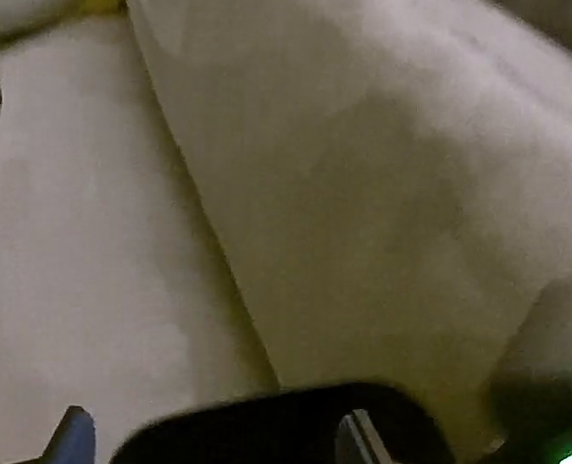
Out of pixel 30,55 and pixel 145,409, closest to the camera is pixel 145,409.
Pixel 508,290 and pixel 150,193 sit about 0.620 m from each other.
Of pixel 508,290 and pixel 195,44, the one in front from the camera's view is pixel 508,290.
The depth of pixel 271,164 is 0.505 m.
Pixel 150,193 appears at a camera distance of 0.789 m.
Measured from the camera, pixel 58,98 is 0.914 m away.
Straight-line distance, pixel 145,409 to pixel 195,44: 0.490 m.
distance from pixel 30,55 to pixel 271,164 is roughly 0.809 m
